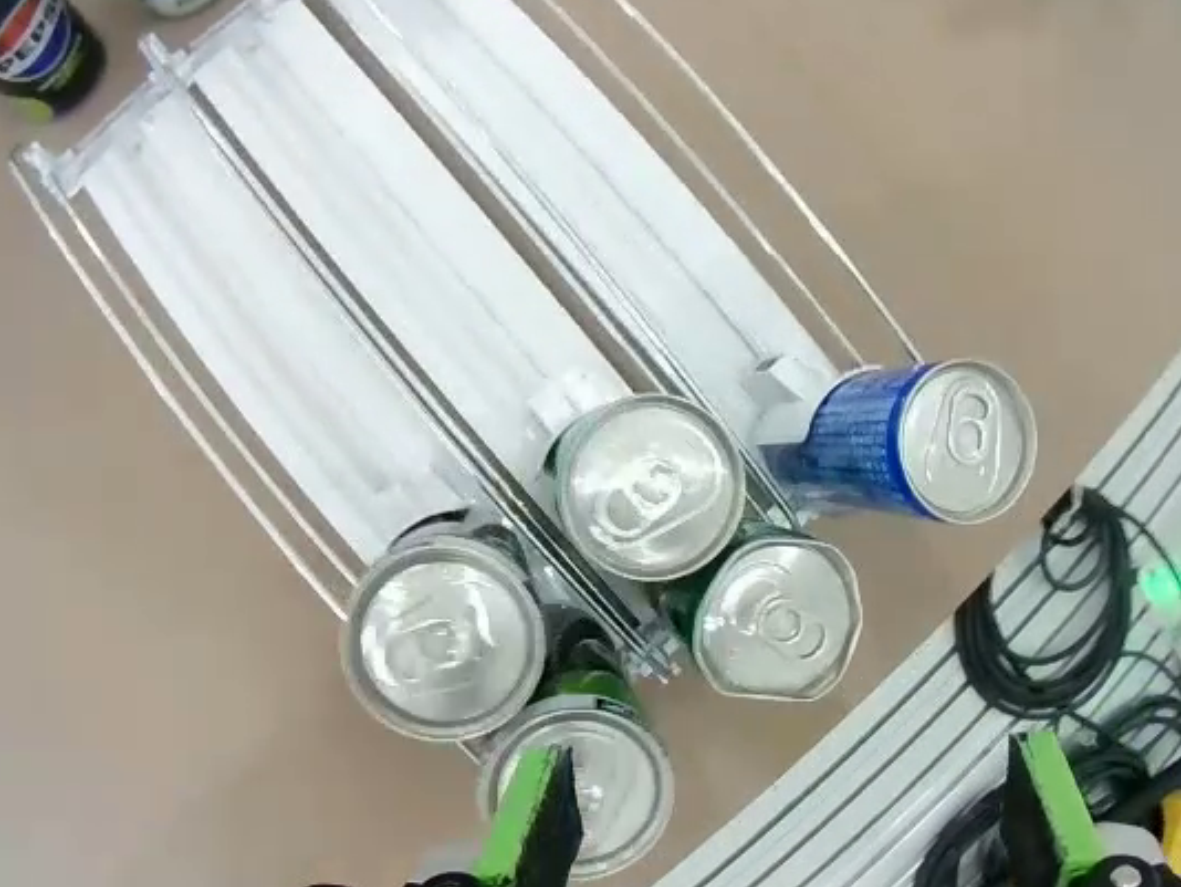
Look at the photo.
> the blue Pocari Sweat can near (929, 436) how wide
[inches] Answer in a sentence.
I'd estimate 1.7 in.
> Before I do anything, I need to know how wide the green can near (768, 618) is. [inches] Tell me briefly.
About 2.0 in across.
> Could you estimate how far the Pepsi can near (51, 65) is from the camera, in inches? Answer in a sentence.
The depth is 9.7 in.
